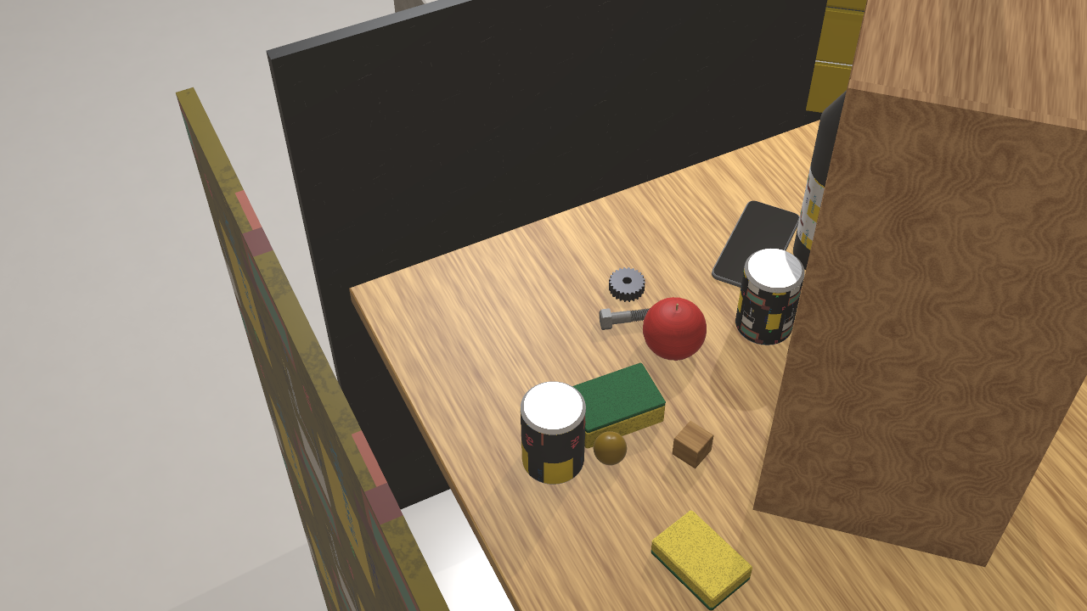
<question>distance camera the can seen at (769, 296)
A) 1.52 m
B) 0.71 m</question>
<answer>A</answer>
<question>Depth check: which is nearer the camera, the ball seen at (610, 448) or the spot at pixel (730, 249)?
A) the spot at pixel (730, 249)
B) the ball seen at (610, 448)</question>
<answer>B</answer>
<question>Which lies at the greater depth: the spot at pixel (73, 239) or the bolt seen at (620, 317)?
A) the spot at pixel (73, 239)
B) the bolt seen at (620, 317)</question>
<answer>A</answer>
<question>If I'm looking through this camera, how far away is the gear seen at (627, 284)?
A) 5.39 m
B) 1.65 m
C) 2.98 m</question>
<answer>B</answer>
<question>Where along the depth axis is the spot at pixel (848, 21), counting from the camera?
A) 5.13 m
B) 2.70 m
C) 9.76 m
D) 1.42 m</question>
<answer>B</answer>
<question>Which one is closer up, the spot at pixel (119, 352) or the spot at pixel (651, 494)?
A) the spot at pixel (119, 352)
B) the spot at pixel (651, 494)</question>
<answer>B</answer>
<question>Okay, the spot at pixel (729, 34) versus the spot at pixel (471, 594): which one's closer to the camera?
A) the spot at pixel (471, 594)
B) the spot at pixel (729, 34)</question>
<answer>B</answer>
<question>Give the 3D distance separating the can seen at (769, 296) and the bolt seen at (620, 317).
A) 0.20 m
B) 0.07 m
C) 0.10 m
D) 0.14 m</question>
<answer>A</answer>
